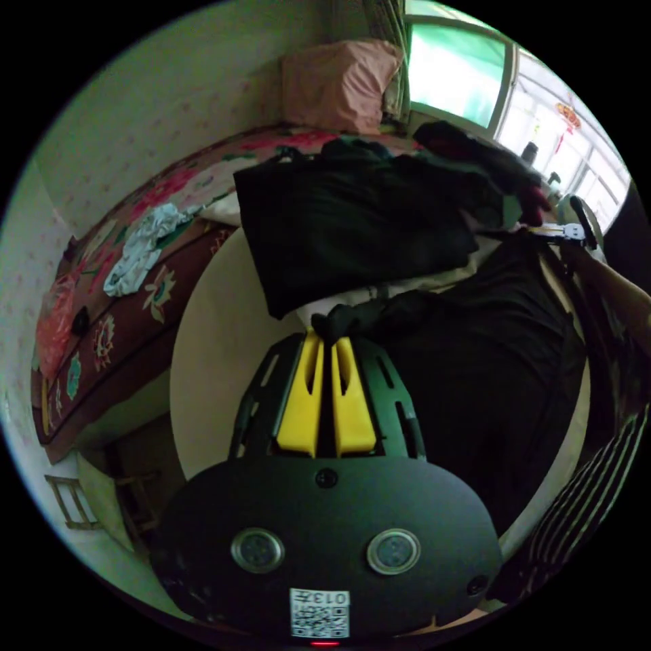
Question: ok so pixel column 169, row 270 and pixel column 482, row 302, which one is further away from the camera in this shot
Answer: Pixel column 169, row 270.

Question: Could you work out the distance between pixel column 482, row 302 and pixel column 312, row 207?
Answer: Around 34.7 cm, point to point.

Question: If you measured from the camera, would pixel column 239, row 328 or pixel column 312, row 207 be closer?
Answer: Should be pixel column 312, row 207.

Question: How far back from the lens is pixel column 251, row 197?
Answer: The depth is 24.7 cm.

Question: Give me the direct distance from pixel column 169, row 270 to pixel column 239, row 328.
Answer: It comes to 39.0 cm.

